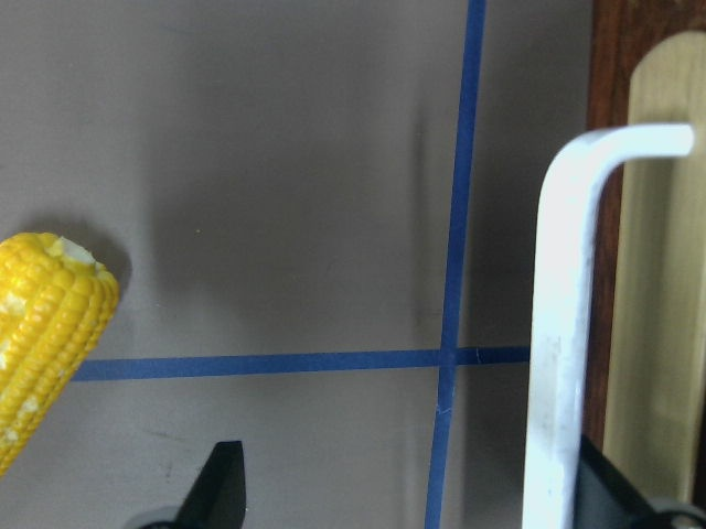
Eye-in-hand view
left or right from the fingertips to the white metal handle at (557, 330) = right
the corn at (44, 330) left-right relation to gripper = left
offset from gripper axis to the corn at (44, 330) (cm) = 12.5 left / 3.2 up
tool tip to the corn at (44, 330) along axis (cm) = 2.6
